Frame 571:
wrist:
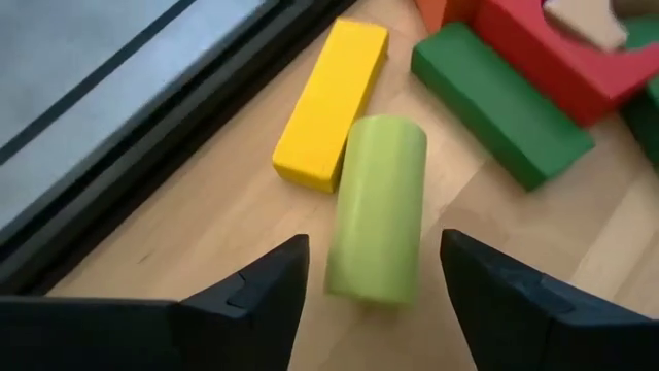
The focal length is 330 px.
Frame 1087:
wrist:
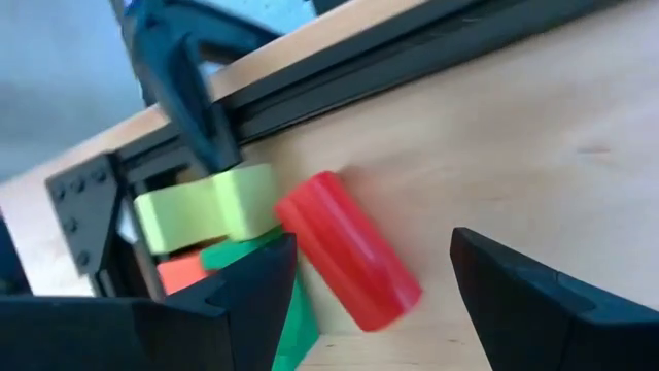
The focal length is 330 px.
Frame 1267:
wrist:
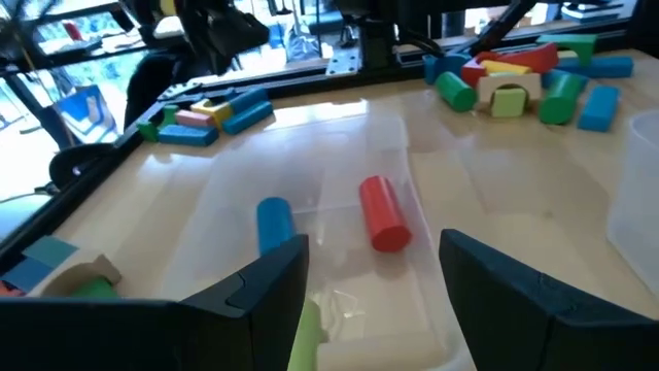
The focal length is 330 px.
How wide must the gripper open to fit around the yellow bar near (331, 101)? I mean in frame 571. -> It's about 2.6 cm across.
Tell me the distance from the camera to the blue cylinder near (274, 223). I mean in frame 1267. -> 25.5 cm, roughly.
